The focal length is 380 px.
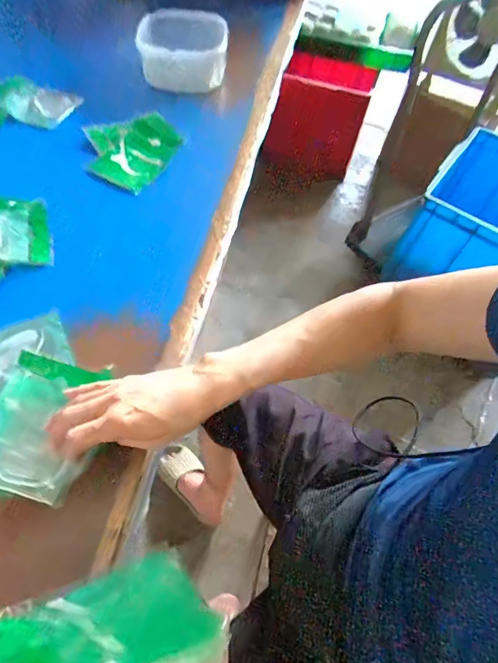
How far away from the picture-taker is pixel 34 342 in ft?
1.438

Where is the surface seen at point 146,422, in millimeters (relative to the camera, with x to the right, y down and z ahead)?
(-93, 82, 339)

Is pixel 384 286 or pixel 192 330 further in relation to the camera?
pixel 192 330

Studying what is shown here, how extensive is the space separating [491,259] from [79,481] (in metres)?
1.124

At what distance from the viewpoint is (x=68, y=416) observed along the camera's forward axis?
0.340 meters

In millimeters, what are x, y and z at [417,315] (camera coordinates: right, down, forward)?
(179, -16, 409)

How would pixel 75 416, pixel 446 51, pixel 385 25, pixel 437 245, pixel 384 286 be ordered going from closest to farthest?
1. pixel 75 416
2. pixel 384 286
3. pixel 437 245
4. pixel 446 51
5. pixel 385 25

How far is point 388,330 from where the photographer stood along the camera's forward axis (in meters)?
0.427

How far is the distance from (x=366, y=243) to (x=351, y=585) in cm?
108.1

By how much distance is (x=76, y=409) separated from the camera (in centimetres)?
34.0

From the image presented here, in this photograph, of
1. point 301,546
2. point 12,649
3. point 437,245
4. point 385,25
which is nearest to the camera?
point 12,649

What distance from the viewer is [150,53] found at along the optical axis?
73.0cm

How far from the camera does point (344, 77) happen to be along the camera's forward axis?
176.4 centimetres

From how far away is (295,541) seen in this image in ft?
1.545

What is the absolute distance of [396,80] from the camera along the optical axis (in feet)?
5.726

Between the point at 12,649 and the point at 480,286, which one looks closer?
the point at 12,649

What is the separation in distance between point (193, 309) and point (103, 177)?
0.280 metres

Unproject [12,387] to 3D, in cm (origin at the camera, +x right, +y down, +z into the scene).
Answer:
(-24.8, 5.9, 39.6)

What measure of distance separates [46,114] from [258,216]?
1.181 metres

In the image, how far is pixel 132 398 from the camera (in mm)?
336

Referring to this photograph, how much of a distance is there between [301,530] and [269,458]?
129 millimetres

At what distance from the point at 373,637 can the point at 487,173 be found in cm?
115.5

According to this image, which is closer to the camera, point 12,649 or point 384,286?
point 12,649
